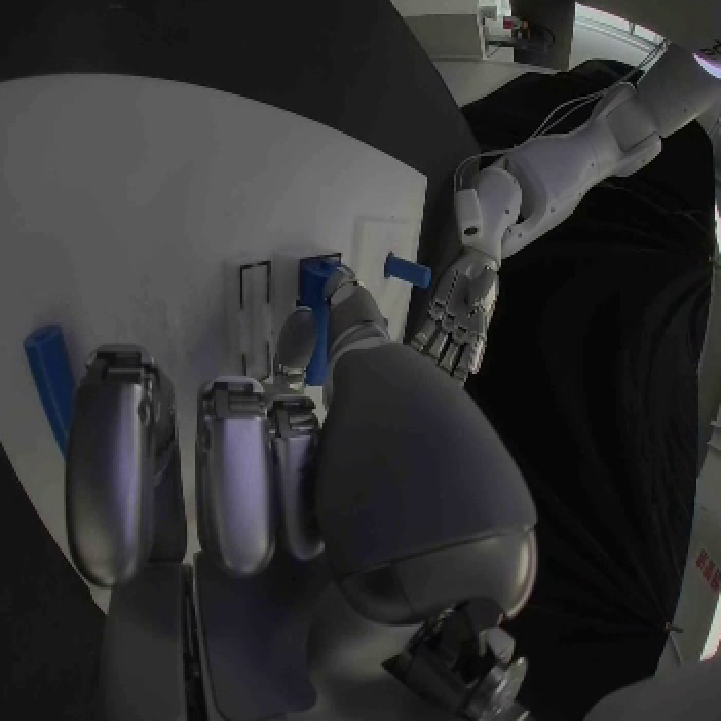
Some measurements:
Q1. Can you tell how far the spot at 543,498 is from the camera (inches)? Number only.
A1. 29.9

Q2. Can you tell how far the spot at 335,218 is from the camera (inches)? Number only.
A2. 7.7

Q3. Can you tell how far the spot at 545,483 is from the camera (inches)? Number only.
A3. 29.1

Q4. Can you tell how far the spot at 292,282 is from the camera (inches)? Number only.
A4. 6.6

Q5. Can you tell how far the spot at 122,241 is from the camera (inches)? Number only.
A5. 3.1

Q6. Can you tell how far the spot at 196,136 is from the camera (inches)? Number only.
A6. 3.6

